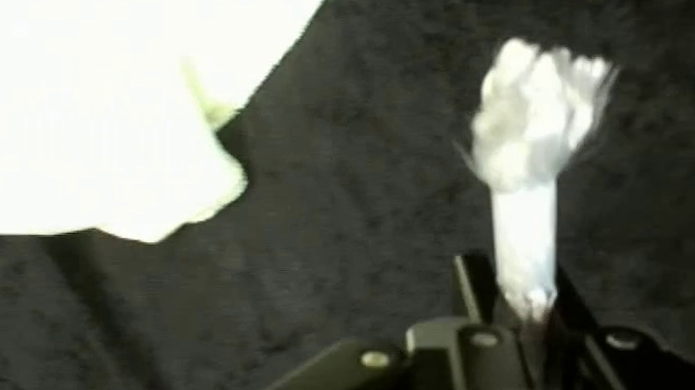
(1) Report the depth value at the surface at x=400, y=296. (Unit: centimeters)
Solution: I'd estimate 36.2 cm.
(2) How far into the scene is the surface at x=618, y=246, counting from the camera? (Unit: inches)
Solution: Its depth is about 12.7 in.
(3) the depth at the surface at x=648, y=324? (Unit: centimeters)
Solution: Depth: 32.6 cm.
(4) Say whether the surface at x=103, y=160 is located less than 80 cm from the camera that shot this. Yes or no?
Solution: yes
